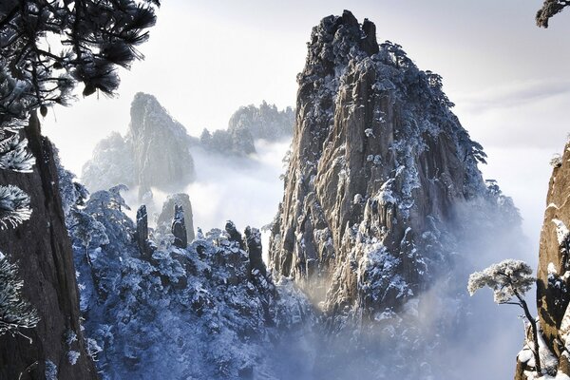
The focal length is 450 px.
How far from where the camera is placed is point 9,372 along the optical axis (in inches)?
354

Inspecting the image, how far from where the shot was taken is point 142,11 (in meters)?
5.67

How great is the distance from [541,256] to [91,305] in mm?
40679

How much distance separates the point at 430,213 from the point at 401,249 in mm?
9189

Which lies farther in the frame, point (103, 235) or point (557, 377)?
point (103, 235)

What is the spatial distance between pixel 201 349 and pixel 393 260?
26254 millimetres

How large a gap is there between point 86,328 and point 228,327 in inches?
616

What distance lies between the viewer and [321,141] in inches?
2943

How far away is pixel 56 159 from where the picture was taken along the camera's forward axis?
35.8 meters

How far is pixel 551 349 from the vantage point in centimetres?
1772

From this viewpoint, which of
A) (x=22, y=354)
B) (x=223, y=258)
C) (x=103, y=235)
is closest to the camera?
(x=22, y=354)

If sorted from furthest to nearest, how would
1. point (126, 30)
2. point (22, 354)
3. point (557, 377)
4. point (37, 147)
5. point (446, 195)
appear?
point (446, 195), point (557, 377), point (37, 147), point (22, 354), point (126, 30)

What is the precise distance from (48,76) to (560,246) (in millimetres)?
18521

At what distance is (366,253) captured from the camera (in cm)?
5969

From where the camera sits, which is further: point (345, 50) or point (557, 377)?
point (345, 50)

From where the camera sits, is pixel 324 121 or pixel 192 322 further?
pixel 324 121

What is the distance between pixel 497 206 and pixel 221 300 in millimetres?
52970

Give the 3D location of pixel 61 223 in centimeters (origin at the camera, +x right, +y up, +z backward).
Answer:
(-675, -102, -1354)

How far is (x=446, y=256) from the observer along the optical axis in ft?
199

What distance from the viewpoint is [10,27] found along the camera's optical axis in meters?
5.79

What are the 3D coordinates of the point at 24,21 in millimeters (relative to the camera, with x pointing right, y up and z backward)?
(-2819, 1823, -4852)

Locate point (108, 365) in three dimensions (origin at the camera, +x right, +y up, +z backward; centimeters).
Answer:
(-1716, -1706, -4369)

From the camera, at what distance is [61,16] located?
19.8 feet
